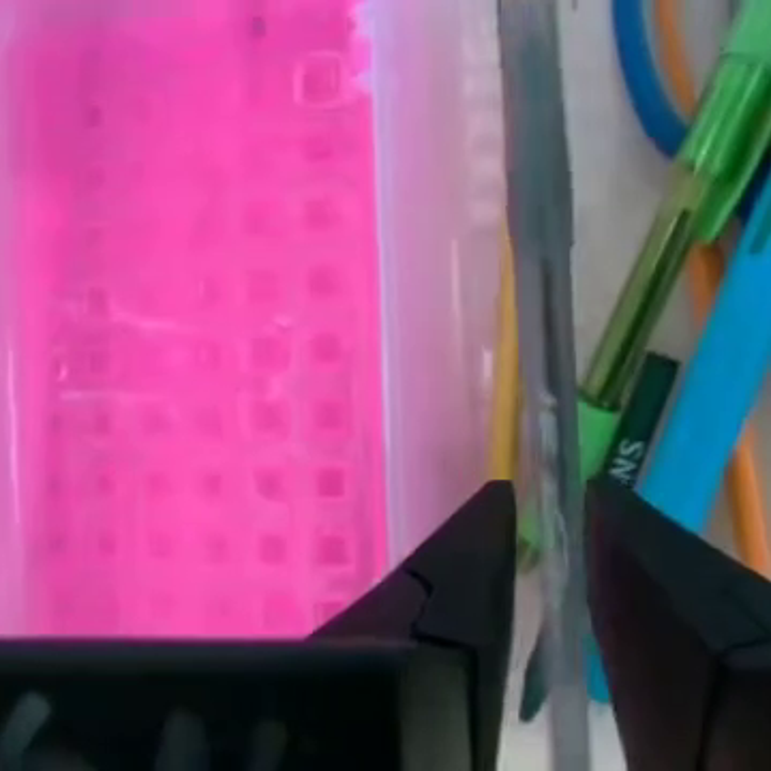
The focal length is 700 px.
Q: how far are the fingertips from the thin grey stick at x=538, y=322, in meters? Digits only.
0.055
